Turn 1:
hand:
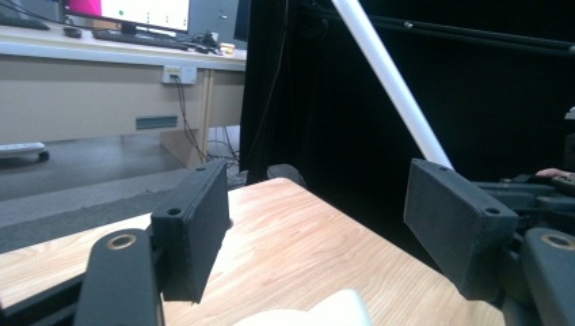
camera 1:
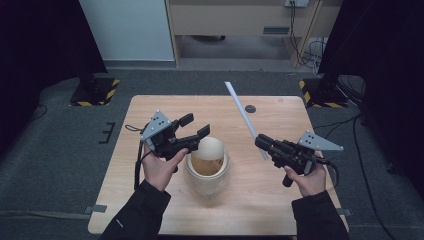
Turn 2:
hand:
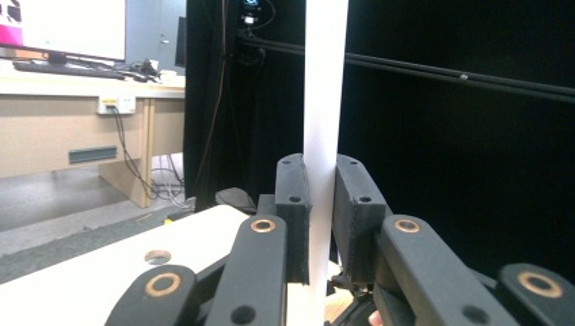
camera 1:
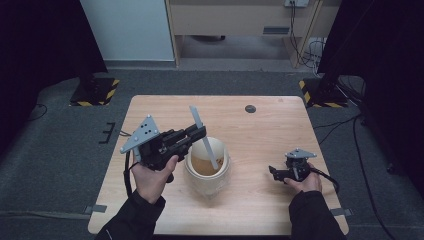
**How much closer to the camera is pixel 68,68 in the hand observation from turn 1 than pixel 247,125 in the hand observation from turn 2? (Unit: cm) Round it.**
50 centimetres

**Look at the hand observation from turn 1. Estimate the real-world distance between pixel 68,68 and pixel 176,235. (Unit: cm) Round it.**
About 148 centimetres

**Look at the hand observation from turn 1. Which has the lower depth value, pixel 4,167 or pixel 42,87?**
Pixel 42,87

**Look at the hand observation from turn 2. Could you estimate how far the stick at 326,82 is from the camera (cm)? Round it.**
About 9 centimetres

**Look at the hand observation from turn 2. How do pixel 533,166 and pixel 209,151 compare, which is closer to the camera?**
Pixel 533,166

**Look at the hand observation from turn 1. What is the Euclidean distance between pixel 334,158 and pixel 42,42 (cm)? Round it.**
About 135 centimetres

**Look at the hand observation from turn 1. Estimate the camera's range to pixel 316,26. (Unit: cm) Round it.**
About 148 centimetres

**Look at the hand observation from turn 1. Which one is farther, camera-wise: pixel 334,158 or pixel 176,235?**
Pixel 334,158

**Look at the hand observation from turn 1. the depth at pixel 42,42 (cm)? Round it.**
About 112 centimetres

